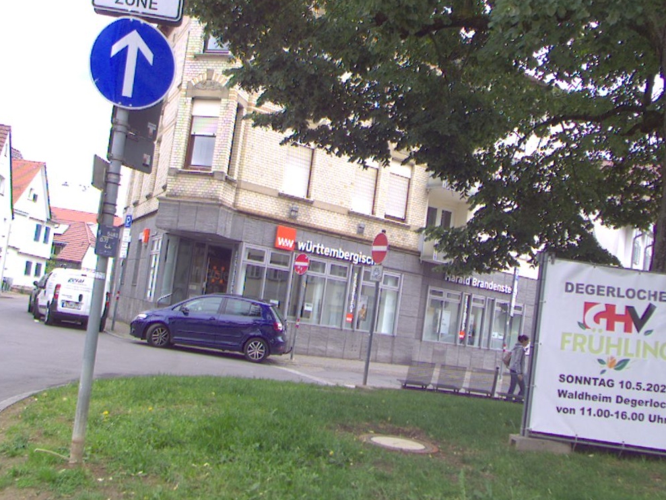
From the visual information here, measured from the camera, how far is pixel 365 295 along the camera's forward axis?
23.5 meters

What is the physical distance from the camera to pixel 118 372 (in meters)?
10.7

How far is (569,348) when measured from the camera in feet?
22.6

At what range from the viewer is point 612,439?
682 centimetres

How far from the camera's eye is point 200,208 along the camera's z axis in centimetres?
1914

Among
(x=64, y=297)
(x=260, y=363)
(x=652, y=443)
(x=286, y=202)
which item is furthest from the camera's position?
(x=286, y=202)

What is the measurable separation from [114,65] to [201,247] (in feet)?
67.6

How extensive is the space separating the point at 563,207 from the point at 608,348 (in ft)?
20.1

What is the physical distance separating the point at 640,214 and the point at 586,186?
1.23 metres

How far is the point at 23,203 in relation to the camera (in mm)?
50431

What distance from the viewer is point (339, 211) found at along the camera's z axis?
22.2 m

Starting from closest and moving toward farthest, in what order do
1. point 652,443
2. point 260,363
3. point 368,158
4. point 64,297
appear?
1. point 652,443
2. point 368,158
3. point 260,363
4. point 64,297

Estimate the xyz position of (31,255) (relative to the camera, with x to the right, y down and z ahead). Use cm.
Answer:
(-2448, 49, 5355)

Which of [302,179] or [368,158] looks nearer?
[368,158]

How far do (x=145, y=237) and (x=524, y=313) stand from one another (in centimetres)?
1538

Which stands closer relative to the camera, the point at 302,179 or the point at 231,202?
the point at 231,202

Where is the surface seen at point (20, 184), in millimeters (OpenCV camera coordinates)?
(-23795, -4789, 50403)

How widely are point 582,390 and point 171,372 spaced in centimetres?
757

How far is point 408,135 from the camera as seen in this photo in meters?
10.6

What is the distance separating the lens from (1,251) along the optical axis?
4132cm

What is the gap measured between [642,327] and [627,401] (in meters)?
0.75

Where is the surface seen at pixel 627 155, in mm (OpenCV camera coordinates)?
(5367, -1645, 12301)

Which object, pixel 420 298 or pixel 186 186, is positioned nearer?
pixel 186 186
